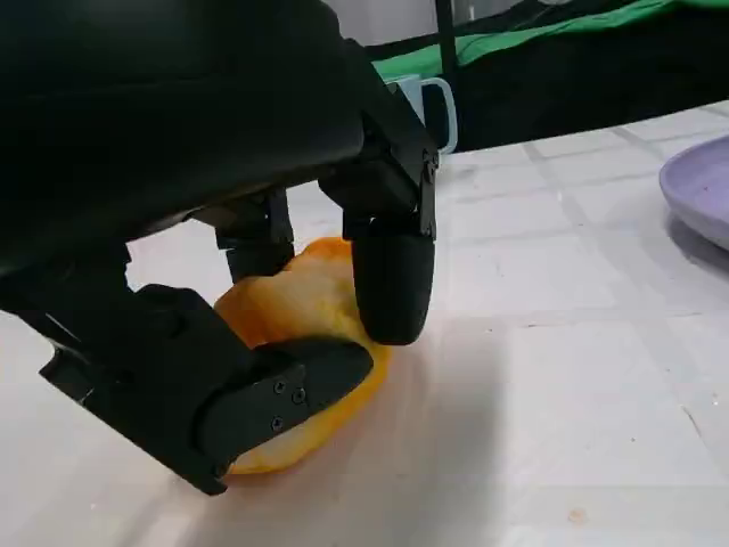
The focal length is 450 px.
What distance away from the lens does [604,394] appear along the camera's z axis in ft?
0.51

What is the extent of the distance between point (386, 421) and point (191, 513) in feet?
0.24

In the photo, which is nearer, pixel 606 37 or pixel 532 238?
pixel 532 238

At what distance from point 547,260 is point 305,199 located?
0.968 feet

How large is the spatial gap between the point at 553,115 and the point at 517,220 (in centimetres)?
50.4

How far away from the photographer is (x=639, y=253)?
0.773 feet

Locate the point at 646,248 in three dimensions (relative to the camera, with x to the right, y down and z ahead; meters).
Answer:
(0.147, -0.014, 0.238)

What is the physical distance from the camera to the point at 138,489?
162mm

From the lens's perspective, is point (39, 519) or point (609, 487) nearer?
point (609, 487)

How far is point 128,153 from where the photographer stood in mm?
56

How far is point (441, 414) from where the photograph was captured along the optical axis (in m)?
0.16

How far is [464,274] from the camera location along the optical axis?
25.6 cm

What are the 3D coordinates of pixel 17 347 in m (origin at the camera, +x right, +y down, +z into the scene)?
(-0.237, 0.048, 0.298)

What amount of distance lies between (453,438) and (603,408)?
0.168 ft

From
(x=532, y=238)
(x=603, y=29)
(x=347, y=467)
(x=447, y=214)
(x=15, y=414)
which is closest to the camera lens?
(x=347, y=467)

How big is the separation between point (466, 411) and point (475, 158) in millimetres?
379

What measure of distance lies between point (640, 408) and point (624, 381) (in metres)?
0.01

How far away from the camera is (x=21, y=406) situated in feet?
0.75

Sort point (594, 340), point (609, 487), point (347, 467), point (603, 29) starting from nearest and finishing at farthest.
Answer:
point (609, 487) → point (347, 467) → point (594, 340) → point (603, 29)

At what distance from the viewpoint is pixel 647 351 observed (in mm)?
170

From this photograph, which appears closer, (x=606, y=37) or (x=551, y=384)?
(x=551, y=384)

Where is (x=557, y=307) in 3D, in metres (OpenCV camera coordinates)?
(0.087, 0.015, 0.208)

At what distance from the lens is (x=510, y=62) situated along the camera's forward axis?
697mm
